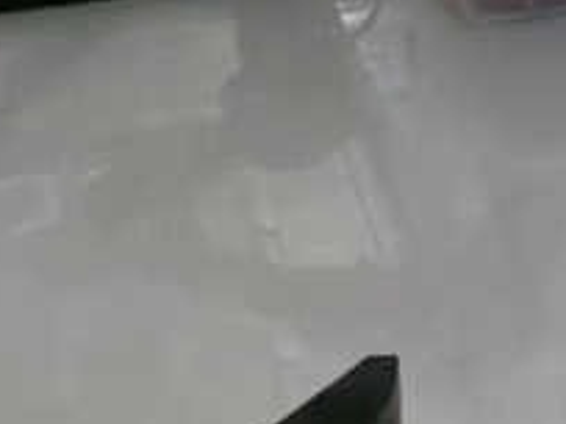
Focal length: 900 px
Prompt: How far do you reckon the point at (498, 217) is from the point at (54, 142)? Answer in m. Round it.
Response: Roughly 0.22 m in a straight line.

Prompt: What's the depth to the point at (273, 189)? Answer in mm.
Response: Roughly 382 mm.

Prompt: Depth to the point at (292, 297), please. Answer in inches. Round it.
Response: I'd say 13 in.

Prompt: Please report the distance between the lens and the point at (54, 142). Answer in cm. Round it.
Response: The depth is 45 cm.

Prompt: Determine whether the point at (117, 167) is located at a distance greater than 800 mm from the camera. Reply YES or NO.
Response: NO

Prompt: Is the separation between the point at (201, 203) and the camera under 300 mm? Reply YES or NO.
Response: NO

